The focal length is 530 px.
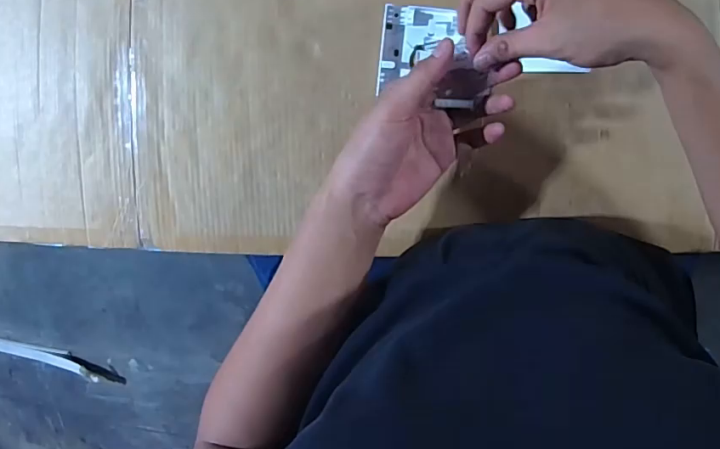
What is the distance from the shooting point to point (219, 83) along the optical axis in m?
0.49

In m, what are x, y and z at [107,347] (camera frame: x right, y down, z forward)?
(-0.764, 0.378, 1.424)

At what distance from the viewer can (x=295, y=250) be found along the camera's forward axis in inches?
16.00

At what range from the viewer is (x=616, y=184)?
0.46 meters

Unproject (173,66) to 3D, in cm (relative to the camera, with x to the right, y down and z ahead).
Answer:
(-19.2, -15.7, 49.1)

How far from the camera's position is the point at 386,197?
392 mm

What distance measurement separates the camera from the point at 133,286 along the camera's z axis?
4.490 feet

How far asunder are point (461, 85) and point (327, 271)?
175 mm

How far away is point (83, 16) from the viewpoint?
1.605ft

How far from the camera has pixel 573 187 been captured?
1.529ft

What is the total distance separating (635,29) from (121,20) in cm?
48.4

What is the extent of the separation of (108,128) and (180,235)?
14.1cm

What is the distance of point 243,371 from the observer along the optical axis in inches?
16.14

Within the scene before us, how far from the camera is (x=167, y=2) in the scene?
47.4 centimetres

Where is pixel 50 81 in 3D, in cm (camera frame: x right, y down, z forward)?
(-35.9, -15.7, 51.1)

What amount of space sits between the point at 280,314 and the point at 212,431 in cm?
12.4
